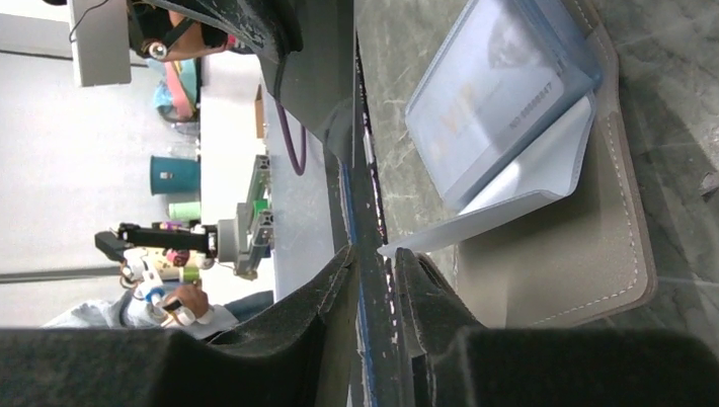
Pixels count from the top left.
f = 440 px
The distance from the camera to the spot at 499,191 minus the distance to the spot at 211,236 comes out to -96.0 centimeters.
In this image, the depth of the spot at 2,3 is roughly 253.4 centimeters.
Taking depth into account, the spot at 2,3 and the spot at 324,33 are 325.7 centimeters apart.
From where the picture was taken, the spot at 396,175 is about 31.6 centimeters away.
